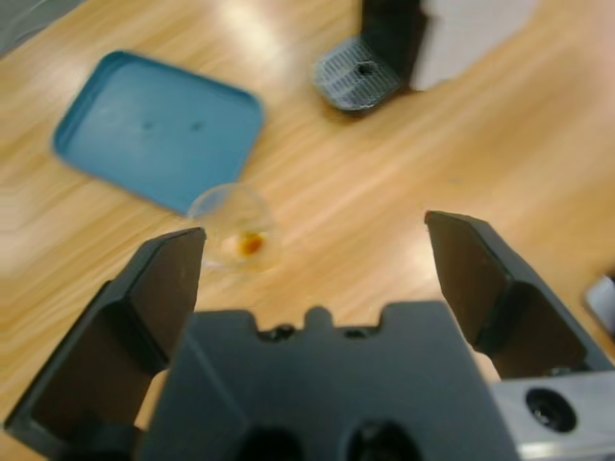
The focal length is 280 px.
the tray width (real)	16.9cm
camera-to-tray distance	34.8cm
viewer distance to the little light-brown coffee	31.6cm
